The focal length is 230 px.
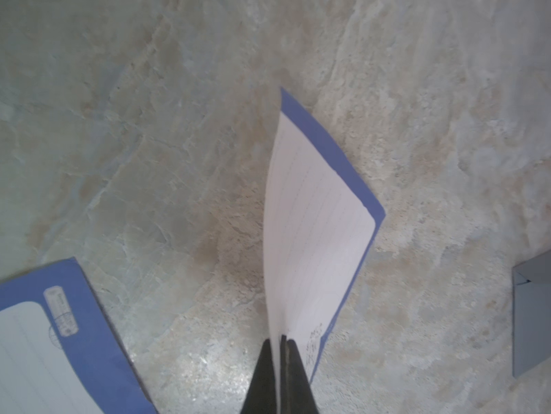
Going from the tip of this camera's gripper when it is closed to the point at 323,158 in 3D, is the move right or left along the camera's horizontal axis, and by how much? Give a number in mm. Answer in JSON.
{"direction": "right", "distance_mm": 26}

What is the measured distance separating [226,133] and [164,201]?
0.147ft

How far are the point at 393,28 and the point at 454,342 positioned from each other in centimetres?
22.7

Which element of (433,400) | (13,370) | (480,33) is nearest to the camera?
(13,370)

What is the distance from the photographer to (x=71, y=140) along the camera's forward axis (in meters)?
0.10

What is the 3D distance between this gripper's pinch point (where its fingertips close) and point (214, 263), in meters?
0.06

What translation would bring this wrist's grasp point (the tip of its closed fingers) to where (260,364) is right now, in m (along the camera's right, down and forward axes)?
(-0.008, -0.006, -0.018)

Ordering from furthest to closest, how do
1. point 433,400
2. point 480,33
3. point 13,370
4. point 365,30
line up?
point 433,400 > point 480,33 > point 365,30 > point 13,370

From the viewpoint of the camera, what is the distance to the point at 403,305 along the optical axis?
0.17 m

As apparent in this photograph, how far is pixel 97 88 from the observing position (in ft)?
0.35

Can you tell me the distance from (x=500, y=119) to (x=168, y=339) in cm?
26.8

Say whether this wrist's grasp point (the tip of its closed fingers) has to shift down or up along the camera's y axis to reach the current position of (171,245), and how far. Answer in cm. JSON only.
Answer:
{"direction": "up", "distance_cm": 3.6}

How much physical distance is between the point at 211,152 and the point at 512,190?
0.24m

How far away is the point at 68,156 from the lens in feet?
0.35

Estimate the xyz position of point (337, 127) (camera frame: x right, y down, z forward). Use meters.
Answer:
(0.037, -0.044, 0.139)

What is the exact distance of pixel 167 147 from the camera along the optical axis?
0.12 m

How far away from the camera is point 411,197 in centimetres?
15.9

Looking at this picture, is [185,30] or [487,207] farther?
[487,207]

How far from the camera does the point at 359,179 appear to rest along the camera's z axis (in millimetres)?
147

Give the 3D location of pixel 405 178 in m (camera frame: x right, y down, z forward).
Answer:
(0.089, -0.018, 0.156)

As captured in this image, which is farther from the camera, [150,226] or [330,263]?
[330,263]

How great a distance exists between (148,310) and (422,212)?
182 mm

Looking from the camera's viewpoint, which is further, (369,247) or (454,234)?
(454,234)

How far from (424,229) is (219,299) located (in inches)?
5.89

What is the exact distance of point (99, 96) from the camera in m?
0.11

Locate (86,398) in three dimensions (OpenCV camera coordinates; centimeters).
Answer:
(-9.4, 8.9, 11.3)

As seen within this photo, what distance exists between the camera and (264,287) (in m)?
0.13
